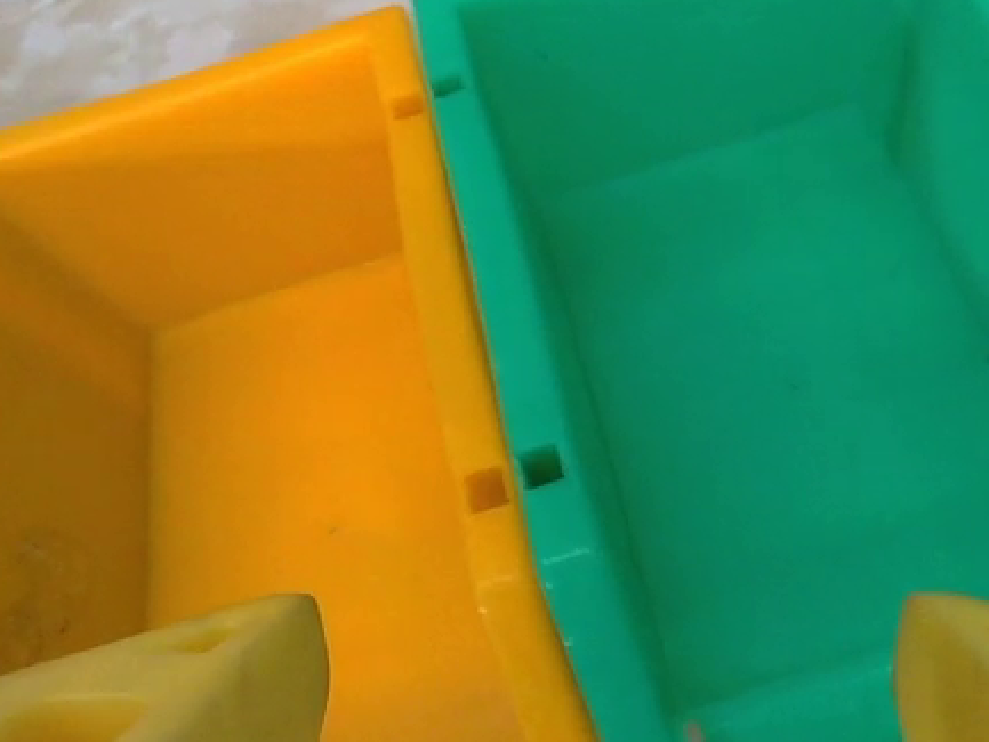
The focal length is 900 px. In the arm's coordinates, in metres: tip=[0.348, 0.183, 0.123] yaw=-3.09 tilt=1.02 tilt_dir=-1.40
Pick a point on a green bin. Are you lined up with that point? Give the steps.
Green bin: pixel (834, 336)
Spot straight below the gripper: (681, 714)
Error right in the picture ~ 0.037 m
Error up in the picture ~ 0.094 m
Picture right, in the arm's axes = (cos(yaw), sin(yaw)) = (cos(-3.09), sin(-3.09)) = (-0.999, -0.052)
Picture up, in the arm's axes = (-sin(yaw), cos(yaw)) = (0.052, -0.999)
Move = error right * picture right + error up * picture up = 0.037 * (-0.999, -0.052) + 0.094 * (0.052, -0.999) = (-0.032, -0.096) m
Goal = tip + move = (0.348, 0.183) + (-0.032, -0.096) = (0.316, 0.087) m
Length of the move = sqrt((-0.032)**2 + (-0.096)**2) = 0.101 m
Lined up (within 0.02 m)? 0.101 >= 0.02, so no
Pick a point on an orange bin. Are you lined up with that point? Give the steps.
Orange bin: pixel (218, 407)
Spot straight below the gripper: (681, 714)
Error right in the picture ~ -0.131 m
Error up in the picture ~ 0.087 m
Picture right, in the arm's axes = (cos(yaw), sin(yaw)) = (cos(-3.09), sin(-3.09)) = (-0.999, -0.052)
Picture up, in the arm's axes = (-sin(yaw), cos(yaw)) = (0.052, -0.999)
Move = error right * picture right + error up * picture up = -0.131 * (-0.999, -0.052) + 0.087 * (0.052, -0.999) = (0.135, -0.080) m
Goal = tip + move = (0.348, 0.183) + (0.135, -0.080) = (0.483, 0.103) m
Length of the move = sqrt(0.135**2 + (-0.080)**2) = 0.157 m
Lined up (within 0.02 m)? 0.157 >= 0.02, so no
